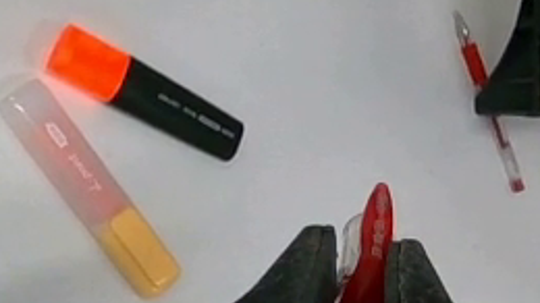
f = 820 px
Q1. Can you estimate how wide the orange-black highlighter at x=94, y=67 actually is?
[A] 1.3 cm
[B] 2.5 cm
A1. [B]

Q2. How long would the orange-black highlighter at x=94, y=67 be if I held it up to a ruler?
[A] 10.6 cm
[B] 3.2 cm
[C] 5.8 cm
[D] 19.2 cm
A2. [A]

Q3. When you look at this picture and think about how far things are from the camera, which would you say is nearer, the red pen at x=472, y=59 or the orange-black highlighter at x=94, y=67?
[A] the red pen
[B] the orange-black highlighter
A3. [B]

